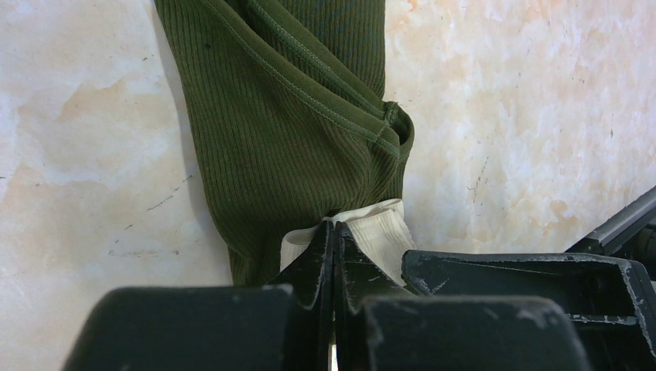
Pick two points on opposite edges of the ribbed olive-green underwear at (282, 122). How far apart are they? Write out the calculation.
Actual size ≈ 8.4 cm
Edge pixels: (194, 145), (381, 97)
Size in the image = √((381 - 194)² + (145 - 97)²) = 193 px
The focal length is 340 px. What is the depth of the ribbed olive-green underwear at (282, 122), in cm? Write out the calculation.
Distance from the camera = focal length × actual size / size in the image = 340 × 8.4 / 193 = 14.8 cm
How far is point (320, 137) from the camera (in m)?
0.138
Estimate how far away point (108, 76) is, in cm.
11.2
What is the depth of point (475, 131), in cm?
21.1
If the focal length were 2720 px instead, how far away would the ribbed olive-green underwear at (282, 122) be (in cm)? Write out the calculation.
Distance from the camera = focal length × actual size / size in the image = 2720 × 8.4 / 193 = 118.4 cm
